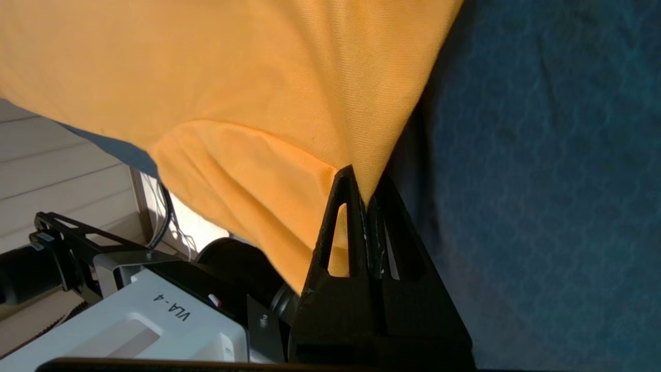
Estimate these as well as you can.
1. What distance is pixel column 104, row 222 from the camera at? Roughly is fine. Tell me briefly.
Depth: 1418 mm.
2. For this image, determine the depth of pixel column 462, row 242. Roughly is fine. Tell me briefly.
It's about 125 mm away.
3. Camera-to-pixel column 533, row 277 range? Roughly is fine. Tell me briefly.
It's roughly 117 mm from the lens.
4. I want to know how far pixel column 583, row 56 is from the camera. Roughly is fine. Tell me briefly.
The camera is 86 mm from pixel column 583, row 56.
5. How much distance separates the camera from pixel column 204, row 322? Roughly is fine. Tell me briefly.
Approximately 378 mm.
6. Give me the range from the camera to pixel column 51, row 344. Roughly is fine. Tell me briefly.
The depth is 344 mm.
7. What's the depth to pixel column 621, row 285? Roughly is fine. Tell me briefly.
105 mm or so.
